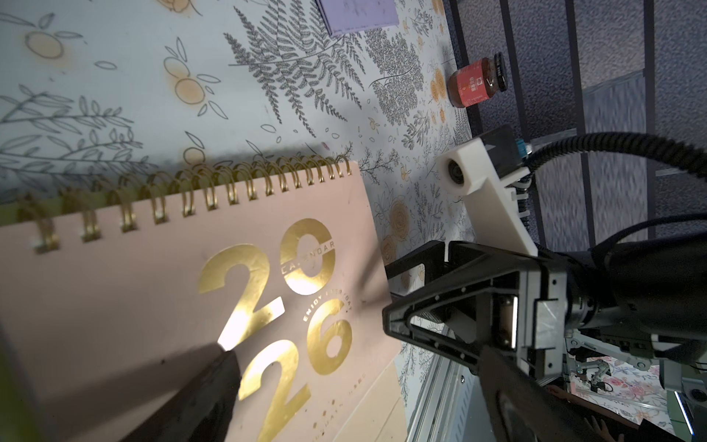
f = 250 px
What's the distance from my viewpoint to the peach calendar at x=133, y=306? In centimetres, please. The camera is separated from the peach calendar at x=133, y=306 by 8.0 centimetres.
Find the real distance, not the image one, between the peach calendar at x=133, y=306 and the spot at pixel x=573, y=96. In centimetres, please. A straight line from the peach calendar at x=133, y=306 to the spot at pixel x=573, y=96 would be 68.8 centimetres long.
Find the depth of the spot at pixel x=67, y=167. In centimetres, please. Measured from the camera, the spot at pixel x=67, y=167 is 8.6 centimetres away.
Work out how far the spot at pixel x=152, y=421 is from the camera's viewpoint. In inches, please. Seen from the camera, the spot at pixel x=152, y=421 lies at a depth of 2.5 inches.
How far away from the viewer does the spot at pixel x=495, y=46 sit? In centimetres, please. The camera sees the spot at pixel x=495, y=46 at a depth of 51.7 centimetres.
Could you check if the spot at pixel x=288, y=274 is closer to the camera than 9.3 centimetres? no
